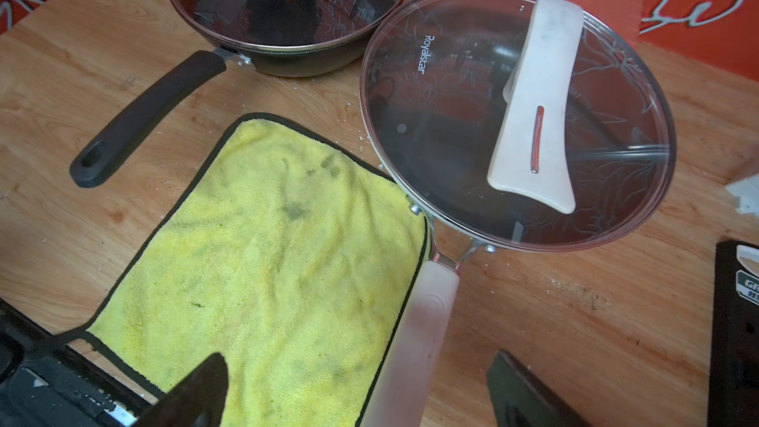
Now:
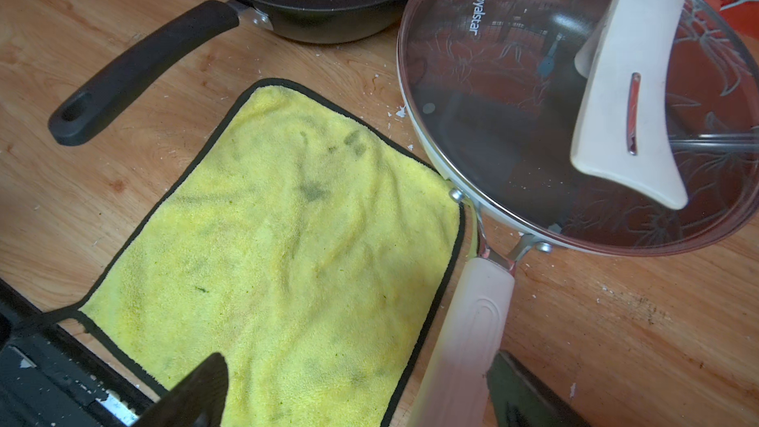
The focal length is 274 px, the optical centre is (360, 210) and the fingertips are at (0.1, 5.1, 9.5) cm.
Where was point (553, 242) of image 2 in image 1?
[493, 244]
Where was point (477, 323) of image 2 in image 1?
[426, 316]
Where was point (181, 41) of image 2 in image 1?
[177, 90]
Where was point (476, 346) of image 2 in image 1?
[425, 336]
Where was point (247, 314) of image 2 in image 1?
[239, 324]
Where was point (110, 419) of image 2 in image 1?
out of view
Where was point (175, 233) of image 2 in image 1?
[172, 255]
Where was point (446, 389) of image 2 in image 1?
[398, 376]
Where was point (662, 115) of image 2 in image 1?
[562, 139]
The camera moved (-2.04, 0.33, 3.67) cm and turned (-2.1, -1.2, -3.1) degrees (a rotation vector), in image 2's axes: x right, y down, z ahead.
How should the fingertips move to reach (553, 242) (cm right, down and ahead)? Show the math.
In image 1: (493, 244)
Lens distortion: small
With the camera's turn undone = (493, 244) rotated by (2.1, 1.2, 3.1) degrees = (498, 241)
Shift in x = 498 - 553 = -55 px
Pixels from centre = 498 - 360 = 138 px
Depth = (focal length × move right - pixels from centre × move ahead) / shift = (274 × (-2.04) - 138 × 3.67) / (-55) = (-558.96 - 506.46) / (-55) = -1065.42 / (-55) = 19.4 cm
Right of the camera ≈ 13.7 cm
Down from the camera ≈ 2.1 cm
Offset = (right, down, depth) - fingertips = (13.7, 2.1, 19.4) - (0.1, 5.1, 9.5) = (13.6, -3.0, 9.9) cm
Is that point where the fingertips would close? no
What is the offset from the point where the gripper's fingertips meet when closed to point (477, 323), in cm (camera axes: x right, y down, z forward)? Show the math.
In image 1: (426, 316)
Lens distortion: small
With the camera's turn undone = (426, 316) rotated by (2.1, 1.2, 3.1) degrees = (426, 309)
Shift in x = 426 - 477 = -51 px
Pixels from centre = 426 - 360 = 66 px
Depth = (focal length × move right - pixels from centre × move ahead) / shift = (274 × (-2.04) - 66 × 3.67) / (-51) = (-558.96 - 242.22) / (-51) = -801.18 / (-51) = 15.7 cm
Right of the camera ≈ 6.7 cm
Down from the camera ≈ 6.1 cm
Offset = (right, down, depth) - fingertips = (6.7, 6.1, 15.7) - (0.1, 5.1, 9.5) = (6.6, 1.0, 6.2) cm
Is that point where the fingertips would close? no
